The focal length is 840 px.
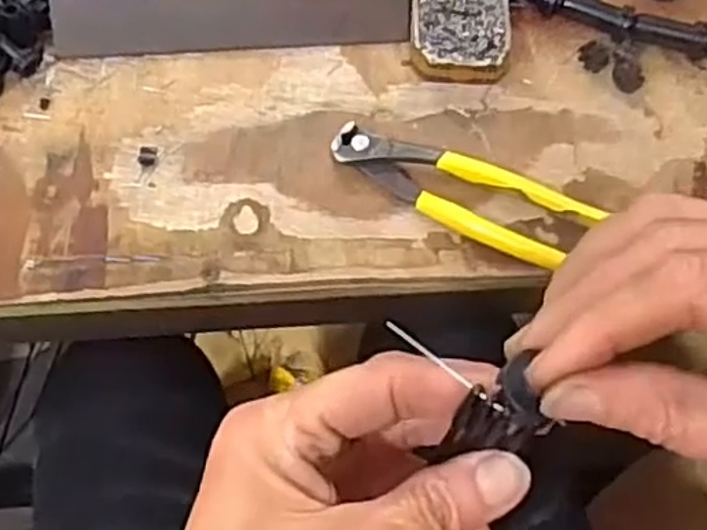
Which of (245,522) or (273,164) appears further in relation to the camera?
(273,164)

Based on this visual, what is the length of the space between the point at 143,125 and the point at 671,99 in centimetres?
31.9

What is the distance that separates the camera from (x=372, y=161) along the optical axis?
1.543 feet

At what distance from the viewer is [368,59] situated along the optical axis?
512 mm

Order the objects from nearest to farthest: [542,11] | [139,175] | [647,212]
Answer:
[647,212]
[139,175]
[542,11]

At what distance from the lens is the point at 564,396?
0.699 feet

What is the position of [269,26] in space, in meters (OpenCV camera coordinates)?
(-0.053, -0.151, 0.517)

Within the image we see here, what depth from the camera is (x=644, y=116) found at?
0.495 m

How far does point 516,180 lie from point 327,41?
15.5cm

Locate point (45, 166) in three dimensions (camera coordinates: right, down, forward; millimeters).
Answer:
(-171, -56, 472)

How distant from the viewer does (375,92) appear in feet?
1.645

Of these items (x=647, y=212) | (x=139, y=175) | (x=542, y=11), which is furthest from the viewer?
(x=542, y=11)

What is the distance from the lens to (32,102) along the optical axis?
490mm

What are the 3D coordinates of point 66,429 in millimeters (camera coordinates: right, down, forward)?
(-158, 89, 486)

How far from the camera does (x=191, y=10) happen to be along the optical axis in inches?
20.13

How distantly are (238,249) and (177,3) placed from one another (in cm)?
17.1

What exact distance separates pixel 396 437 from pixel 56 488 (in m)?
0.273

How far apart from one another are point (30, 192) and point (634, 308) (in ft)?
1.178

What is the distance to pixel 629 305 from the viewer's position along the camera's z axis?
20.6 centimetres

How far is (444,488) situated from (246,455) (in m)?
0.056

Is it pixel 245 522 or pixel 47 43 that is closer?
pixel 245 522

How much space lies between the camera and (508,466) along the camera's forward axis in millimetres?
239

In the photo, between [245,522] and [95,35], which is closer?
[245,522]
